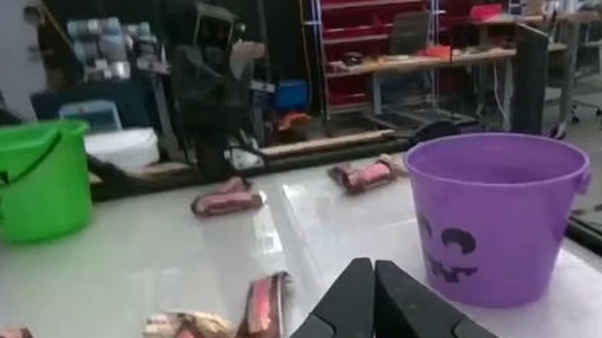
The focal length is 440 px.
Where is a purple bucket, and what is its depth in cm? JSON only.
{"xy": [515, 199], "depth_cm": 30.7}
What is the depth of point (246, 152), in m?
0.766
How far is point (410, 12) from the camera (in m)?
3.518
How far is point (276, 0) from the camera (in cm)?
326.6
